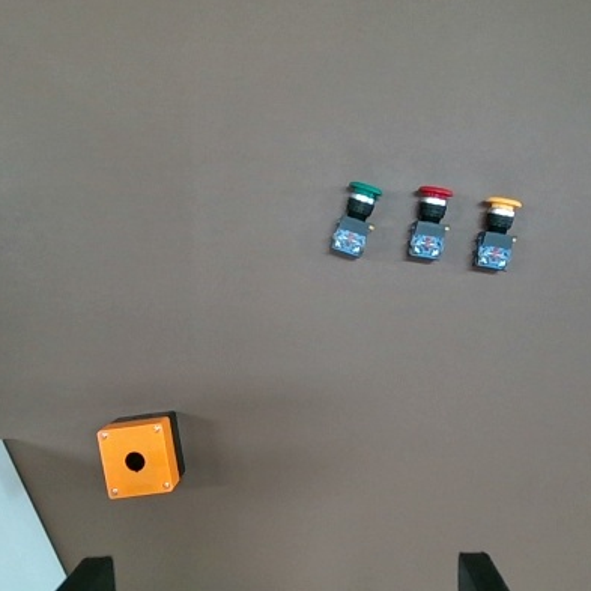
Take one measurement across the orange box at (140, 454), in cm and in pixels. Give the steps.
Real size: about 8.4 cm
Edges: (136, 417), (146, 493)
Apparent size = sqrt((146 - 136)^2 + (493 - 417)^2) = 77 px
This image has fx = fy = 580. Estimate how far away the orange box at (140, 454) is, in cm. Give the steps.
Distance from the camera = focal length * real size / apparent size = 580 * 8.4 / 77 = 63.3 cm
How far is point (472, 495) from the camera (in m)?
0.707
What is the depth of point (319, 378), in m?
0.687
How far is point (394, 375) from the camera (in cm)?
68.7
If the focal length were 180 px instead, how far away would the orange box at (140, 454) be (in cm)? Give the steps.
Distance from the camera = focal length * real size / apparent size = 180 * 8.4 / 77 = 19.6 cm
